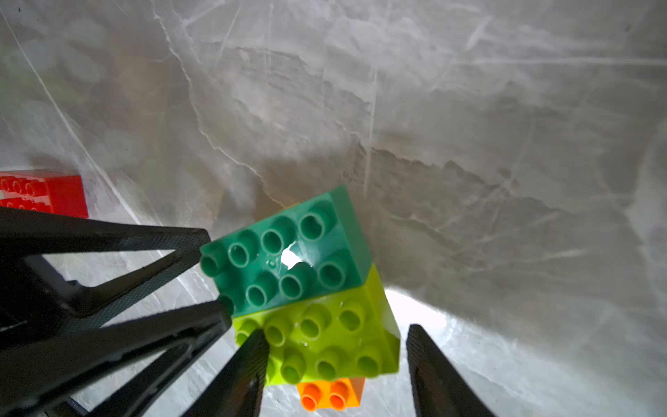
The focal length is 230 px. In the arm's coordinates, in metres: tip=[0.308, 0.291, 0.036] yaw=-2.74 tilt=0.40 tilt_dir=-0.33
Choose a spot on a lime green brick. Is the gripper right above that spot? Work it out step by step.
Lime green brick: at (325, 336)
Going straight down, the gripper lands at: (333, 341)
Offset right in the image ≈ 0.000 m
Offset up in the image ≈ 0.008 m
Image right, in the arm's axes = (cos(yaw), sin(yaw)) = (cos(-2.74), sin(-2.74)) = (-0.920, -0.391)
Image up, in the arm's axes = (-sin(yaw), cos(yaw)) = (0.391, -0.920)
Move = offset right × image right + offset up × image up = 0.000 × (-0.920, -0.391) + 0.008 × (0.391, -0.920) = (0.003, -0.007) m
Target = tip + move = (0.308, 0.291) + (0.003, -0.007) = (0.311, 0.284) m
Length of the move = √(0.003² + (-0.007)²) = 0.008 m
Lined up (within 0.02 m)? 0.008 < 0.02, so yes
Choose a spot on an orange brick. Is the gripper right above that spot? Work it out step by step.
Orange brick: at (332, 393)
Going straight down, the gripper lands at: (333, 341)
Offset right in the image ≈ 0.000 m
Offset up in the image ≈ -0.025 m
Image right, in the arm's axes = (cos(yaw), sin(yaw)) = (cos(-2.74), sin(-2.74)) = (-0.920, -0.391)
Image up, in the arm's axes = (-sin(yaw), cos(yaw)) = (0.391, -0.920)
Move = offset right × image right + offset up × image up = 0.000 × (-0.920, -0.391) + (-0.025) × (0.391, -0.920) = (-0.010, 0.023) m
Target = tip + move = (0.308, 0.291) + (-0.010, 0.023) = (0.298, 0.314) m
Length of the move = √((-0.010)² + 0.023²) = 0.025 m
Lined up (within 0.02 m)? 0.025 ≥ 0.02, so no
